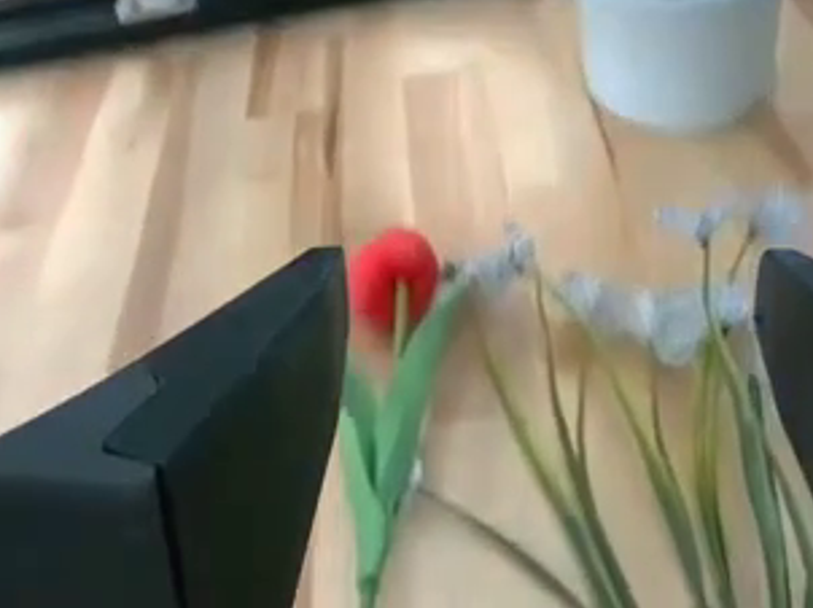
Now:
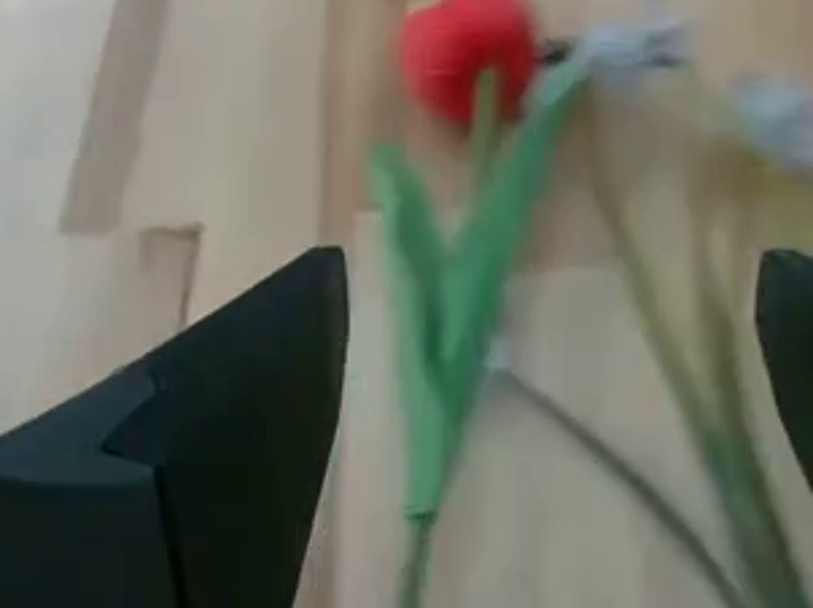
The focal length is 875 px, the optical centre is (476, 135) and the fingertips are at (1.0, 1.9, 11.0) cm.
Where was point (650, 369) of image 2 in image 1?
[526, 480]
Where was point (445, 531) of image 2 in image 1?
[386, 597]
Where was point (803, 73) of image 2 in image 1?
[619, 275]
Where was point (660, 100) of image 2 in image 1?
[522, 300]
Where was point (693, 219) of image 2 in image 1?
[551, 377]
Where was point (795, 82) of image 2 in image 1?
[611, 277]
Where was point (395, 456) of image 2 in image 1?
[348, 544]
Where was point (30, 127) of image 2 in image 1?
[68, 364]
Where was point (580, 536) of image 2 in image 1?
[484, 599]
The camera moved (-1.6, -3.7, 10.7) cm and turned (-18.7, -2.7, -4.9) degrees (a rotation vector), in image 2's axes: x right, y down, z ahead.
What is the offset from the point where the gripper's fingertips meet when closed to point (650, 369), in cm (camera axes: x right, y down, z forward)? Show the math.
In image 1: (526, 480)
Lens distortion: small
Without the rotation = (526, 480) rotated by (18.7, 2.7, 4.9) degrees = (547, 183)
Shift in y = 183 − 369 = -186 px
Pixels from centre = 183 − 135 = 48 px
Depth = (focal length × move down − pixels from centre × move ahead) / shift = (875 × (-3.7) − 48 × 10.7) / (-186) = (-3237.5 − 513.6) / (-186) = -3751.1 / (-186) = 20.2 cm
Right of the camera = (x − centre x) × depth / focal length = (650 − 476) × 20.2 / 875 = 4.0 cm
Down from the camera = (y − centre y) × depth / focal length = (369 − 135) × 20.2 / 875 = 5.4 cm
From the fingertips = (right, down, depth) − fingertips = (4.0, 5.4, 20.2) − (1.0, 1.9, 11.0) = (3.0, 3.5, 9.2) cm
Is that point where the fingertips would close? no
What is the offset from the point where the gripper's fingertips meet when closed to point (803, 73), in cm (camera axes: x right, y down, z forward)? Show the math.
In image 1: (619, 275)
Lens distortion: small
Without the rotation = (619, 275) rotated by (18.7, 2.7, 4.9) degrees = (662, 1)
Shift in x = 662 − 803 = -141 px
Pixels from centre = 662 − 476 = 186 px
Depth = (focal length × move right − pixels from centre × move ahead) / shift = (875 × (-1.6) − 186 × 10.7) / (-141) = (-1400 − 1990.2) / (-141) = -3390.2 / (-141) = 24.0 cm
Right of the camera = (x − centre x) × depth / focal length = (803 − 476) × 24.0 / 875 = 9.0 cm
Down from the camera = (y − centre y) × depth / focal length = (73 − 135) × 24.0 / 875 = -1.7 cm
From the fingertips = (right, down, depth) − fingertips = (9.0, -1.7, 24.0) − (1.0, 1.9, 11.0) = (8.0, -3.6, 13.0) cm
Is that point where the fingertips would close? no
